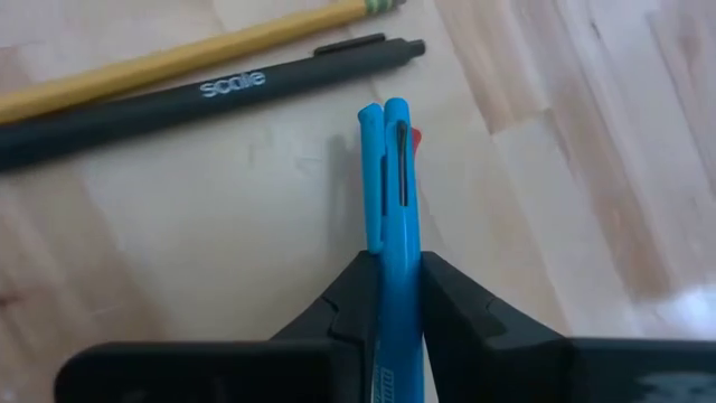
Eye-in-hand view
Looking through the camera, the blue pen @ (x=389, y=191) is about 101 millimeters away.
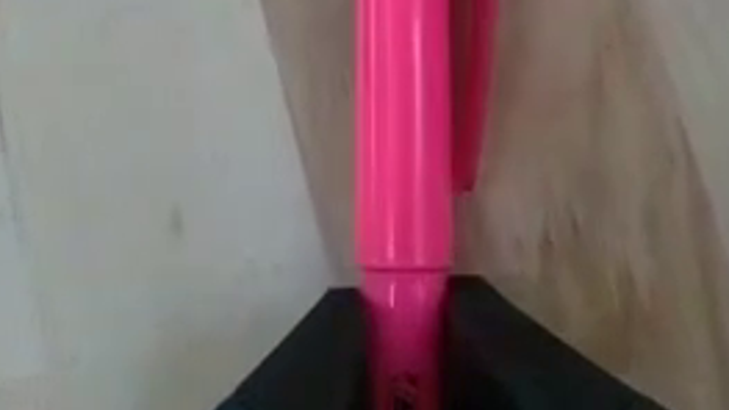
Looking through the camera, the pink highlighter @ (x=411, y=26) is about 94 millimeters away.
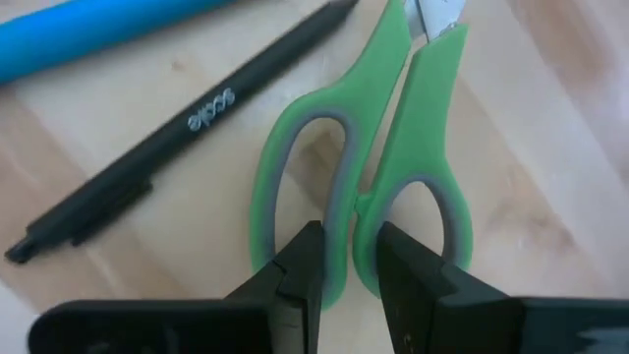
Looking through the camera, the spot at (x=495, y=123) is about 145 millimeters away.
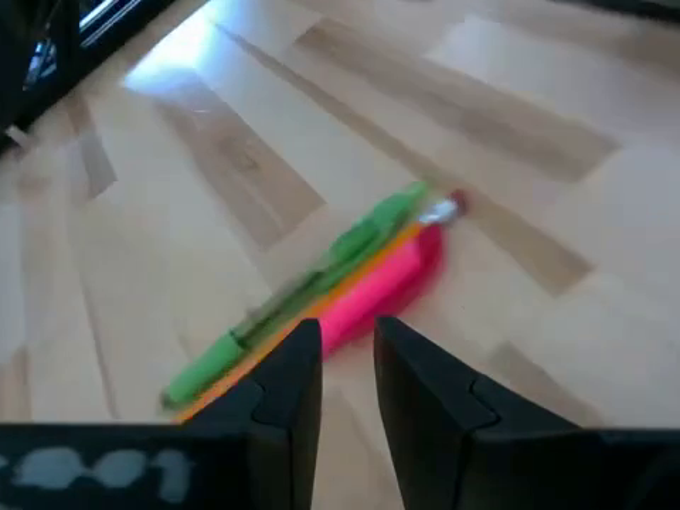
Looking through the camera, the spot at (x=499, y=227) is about 168 millimeters away.
